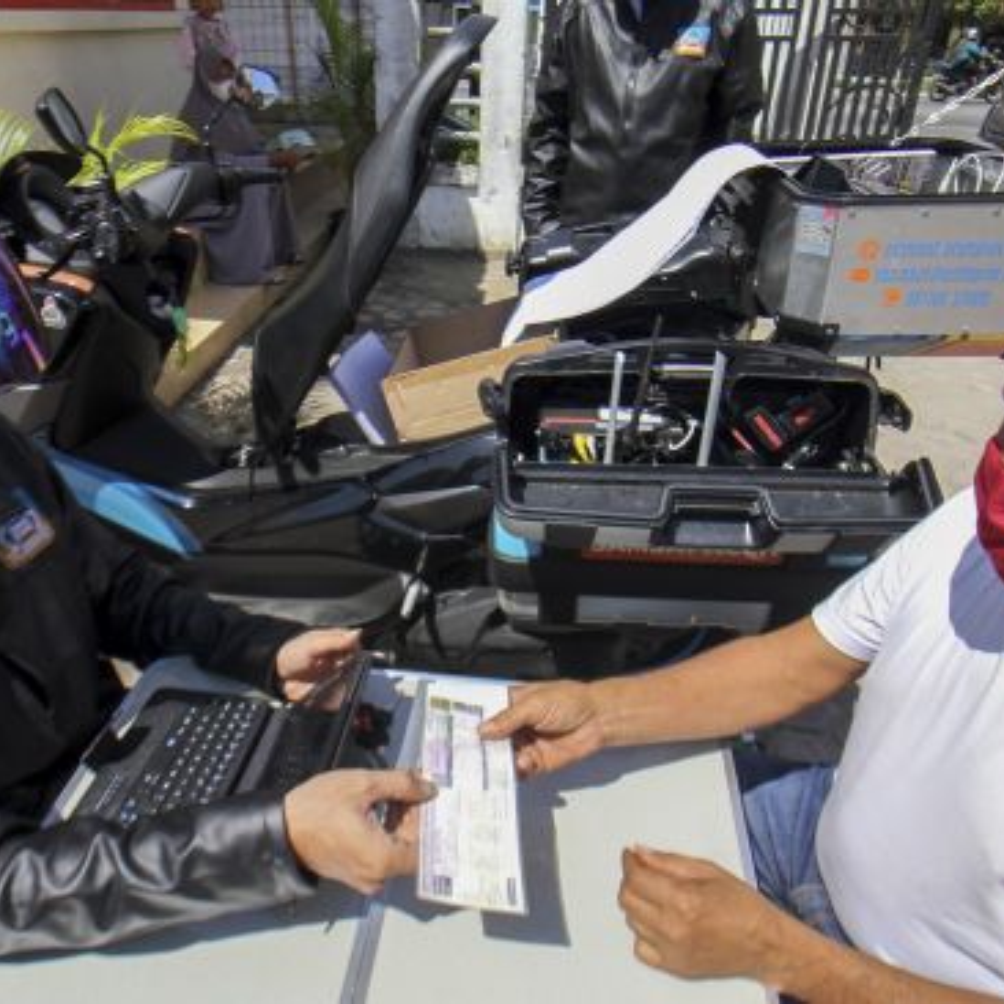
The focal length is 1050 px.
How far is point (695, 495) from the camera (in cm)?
99.2
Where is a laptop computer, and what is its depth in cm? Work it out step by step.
Location: (209, 747)
Endpoints: (67, 785), (357, 711)
Size in pixels = √((357 − 67)² + (785 − 711)²) = 299 px
Actual size ≈ 23.4 cm
Distance = focal length × actual size ÷ size in pixels = 1050 × 23.4 ÷ 299 = 82.2 cm
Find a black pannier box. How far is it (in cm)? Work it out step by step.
Location: (689, 484)
Endpoints: (497, 495), (925, 467)
Size in pixels = √((925 − 497)² + (495 − 467)²) = 429 px
Actual size ≈ 43.2 cm
Distance = focal length × actual size ÷ size in pixels = 1050 × 43.2 ÷ 429 = 105.7 cm
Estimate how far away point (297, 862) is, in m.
0.69
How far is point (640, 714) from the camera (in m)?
0.87
